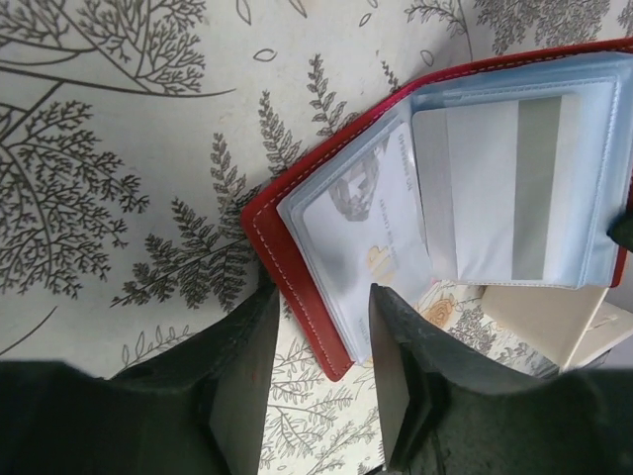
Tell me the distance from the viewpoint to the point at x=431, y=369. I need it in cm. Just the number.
7.3
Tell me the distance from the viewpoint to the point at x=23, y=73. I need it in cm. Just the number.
8.6
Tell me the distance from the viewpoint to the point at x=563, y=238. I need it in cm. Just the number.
16.1
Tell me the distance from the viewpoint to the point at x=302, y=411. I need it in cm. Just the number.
19.5
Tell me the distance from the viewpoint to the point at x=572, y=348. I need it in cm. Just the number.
21.1
